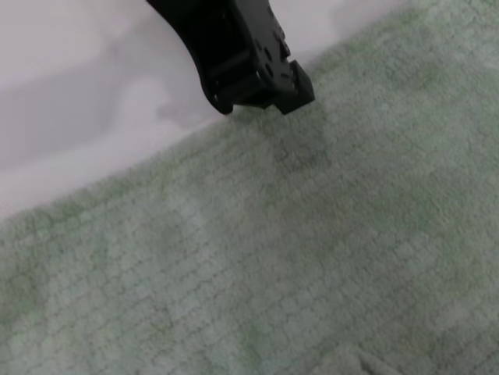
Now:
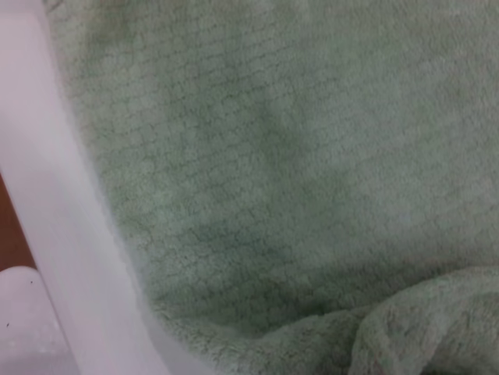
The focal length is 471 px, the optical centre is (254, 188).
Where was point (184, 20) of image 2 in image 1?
[103, 265]
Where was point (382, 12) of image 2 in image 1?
[337, 194]
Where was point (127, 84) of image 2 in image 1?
[39, 365]
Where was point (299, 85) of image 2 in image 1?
[246, 314]
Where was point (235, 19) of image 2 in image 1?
[162, 247]
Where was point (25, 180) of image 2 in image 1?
out of view
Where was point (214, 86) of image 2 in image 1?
[142, 341]
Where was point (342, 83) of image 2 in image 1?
[301, 297]
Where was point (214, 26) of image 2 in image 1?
[139, 262]
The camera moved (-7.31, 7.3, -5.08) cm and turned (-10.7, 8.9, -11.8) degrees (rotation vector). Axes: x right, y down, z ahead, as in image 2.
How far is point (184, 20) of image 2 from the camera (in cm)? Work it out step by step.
Match in image 1: (103, 265)
Lens distortion: small
Without the rotation = (103, 265) rotated by (10.7, -8.9, 11.8) degrees = (15, 137)
Parallax in x = 15 − 184 = -169 px
Pixels from centre = 15 − 254 = -239 px
Depth = (focal length × move right − pixels from centre × move ahead) / parallax = (471 × (-7.31) − (-239) × (-5.08)) / (-169) = (-3443.01 − 1214.12) / (-169) = -4657.13 / (-169) = 27.6 cm
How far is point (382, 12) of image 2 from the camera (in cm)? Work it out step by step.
Match in image 1: (337, 194)
Lens distortion: small
Without the rotation = (337, 194) rotated by (10.7, -8.9, 11.8) degrees = (270, 116)
Parallax in x = 270 − 382 = -112 px
Pixels from centre = 270 − 254 = 16 px
Depth = (focal length × move right − pixels from centre × move ahead) / parallax = (471 × (-7.31) − 16 × (-5.08)) / (-112) = (-3443.01 − (-81.28)) / (-112) = -3361.73 / (-112) = 30.0 cm
